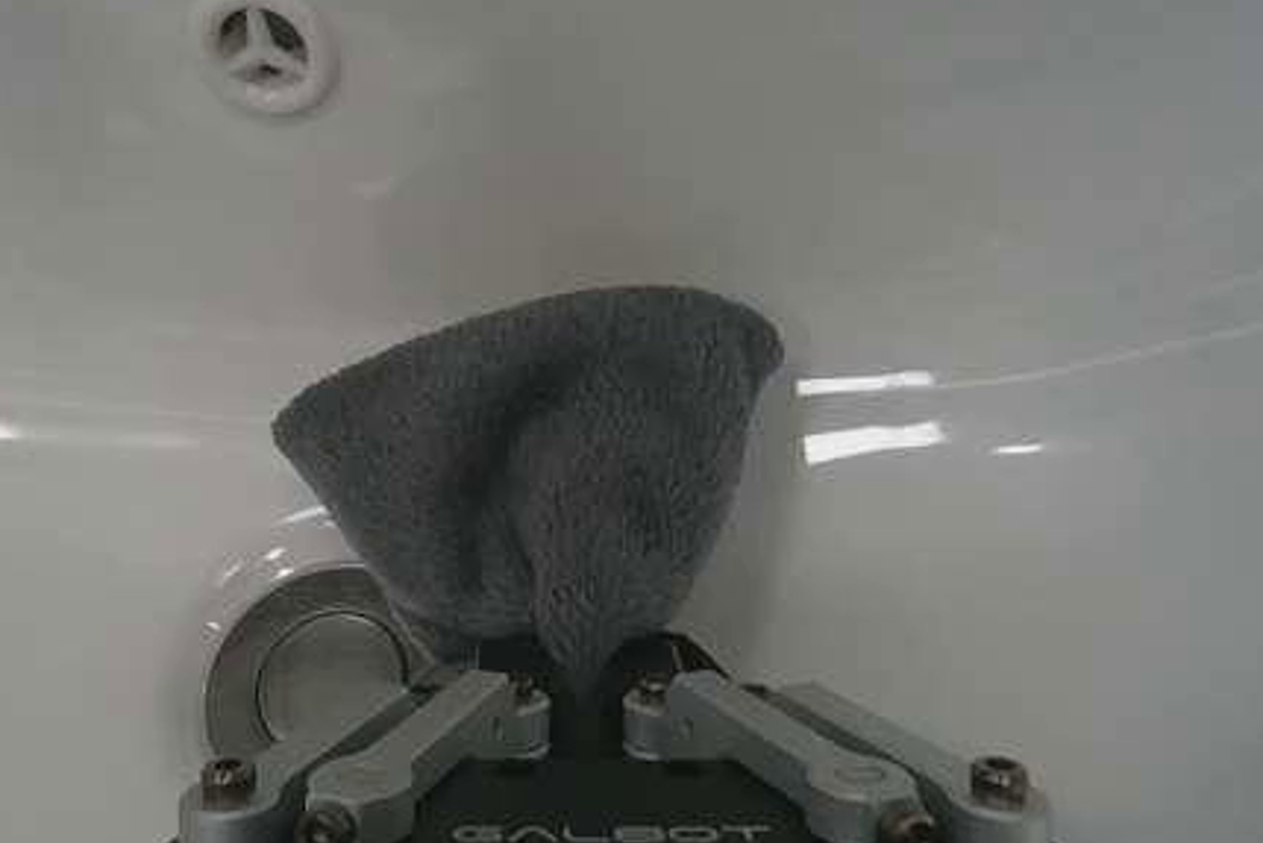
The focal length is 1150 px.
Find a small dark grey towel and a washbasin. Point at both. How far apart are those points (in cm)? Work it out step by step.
Small dark grey towel: pixel (533, 462), depth ≈ 18.5 cm
Washbasin: pixel (1003, 36), depth ≈ 19.3 cm
Gap in the image plane ≈ 10.7 cm
Depth gap = 19.3 - 18.5 = 0.8 cm
Total distance = √(gap in the image plane² + depth gap²) = √(10.7² + 0.8²) = 10.7 cm
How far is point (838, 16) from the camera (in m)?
0.20
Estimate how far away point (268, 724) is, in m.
0.26
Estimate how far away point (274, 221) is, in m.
0.25
